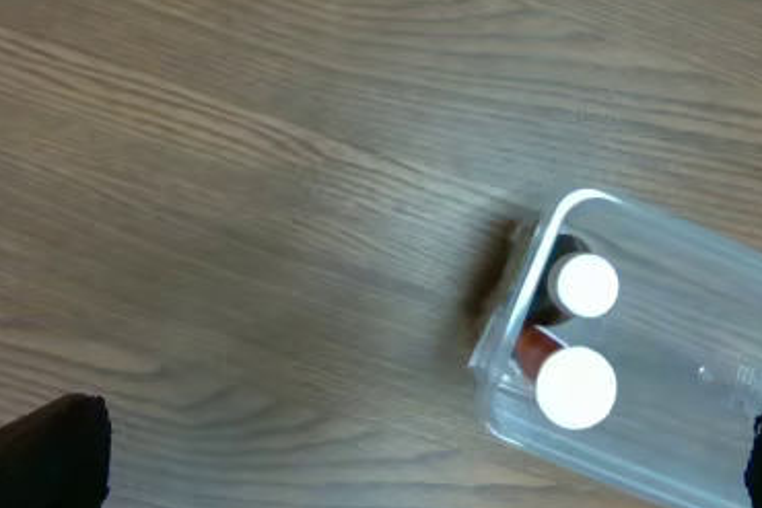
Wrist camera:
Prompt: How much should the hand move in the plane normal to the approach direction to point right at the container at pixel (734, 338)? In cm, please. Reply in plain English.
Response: The gripper should go 20 cm right and 20 cm down.

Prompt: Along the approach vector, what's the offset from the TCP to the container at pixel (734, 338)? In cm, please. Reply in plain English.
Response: The container at pixel (734, 338): 28 cm.

